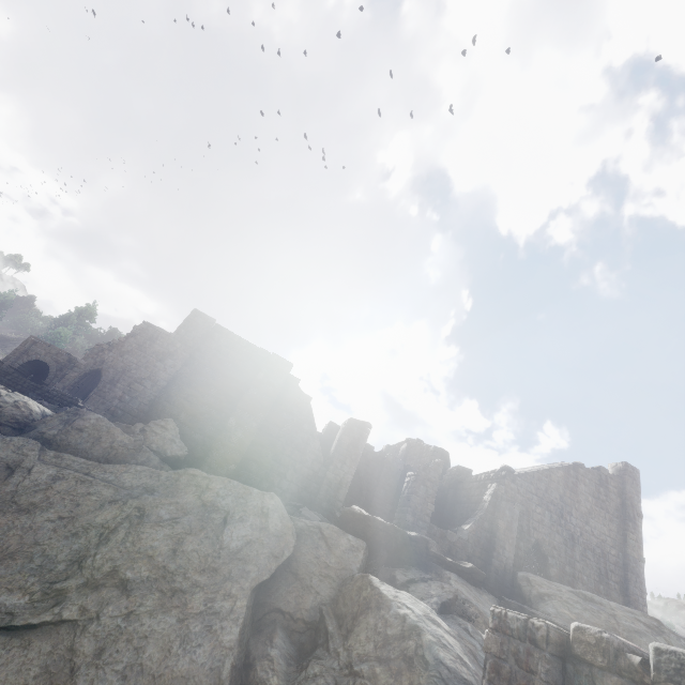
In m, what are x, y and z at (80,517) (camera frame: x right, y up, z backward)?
(-7.30, -4.88, -9.55)

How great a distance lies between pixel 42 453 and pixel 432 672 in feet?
40.9

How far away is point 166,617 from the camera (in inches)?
324

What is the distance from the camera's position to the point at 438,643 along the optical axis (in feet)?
26.0

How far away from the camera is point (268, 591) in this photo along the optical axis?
9867 mm

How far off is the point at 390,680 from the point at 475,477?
17550 mm

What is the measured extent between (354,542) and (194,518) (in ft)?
17.9

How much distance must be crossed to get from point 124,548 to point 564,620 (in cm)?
1729

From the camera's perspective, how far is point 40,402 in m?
15.3

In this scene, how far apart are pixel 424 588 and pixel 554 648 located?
7401 millimetres

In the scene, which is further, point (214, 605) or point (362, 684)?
point (214, 605)

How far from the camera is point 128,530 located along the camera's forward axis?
374 inches

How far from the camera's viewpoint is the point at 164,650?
775cm

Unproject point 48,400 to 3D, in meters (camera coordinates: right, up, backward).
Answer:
(-13.86, -2.75, -16.16)

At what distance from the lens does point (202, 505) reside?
1076cm

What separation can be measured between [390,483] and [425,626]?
14775mm

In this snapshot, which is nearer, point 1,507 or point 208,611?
point 208,611

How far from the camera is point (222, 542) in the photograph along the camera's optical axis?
32.9 feet

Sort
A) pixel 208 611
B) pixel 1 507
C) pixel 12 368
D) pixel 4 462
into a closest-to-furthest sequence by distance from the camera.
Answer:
1. pixel 208 611
2. pixel 1 507
3. pixel 4 462
4. pixel 12 368

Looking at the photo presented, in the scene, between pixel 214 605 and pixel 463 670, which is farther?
pixel 214 605

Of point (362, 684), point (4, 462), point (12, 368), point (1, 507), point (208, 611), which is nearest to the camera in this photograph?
point (362, 684)

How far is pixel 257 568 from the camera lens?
9.73 meters

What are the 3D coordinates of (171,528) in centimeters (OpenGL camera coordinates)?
(-493, -536, -988)
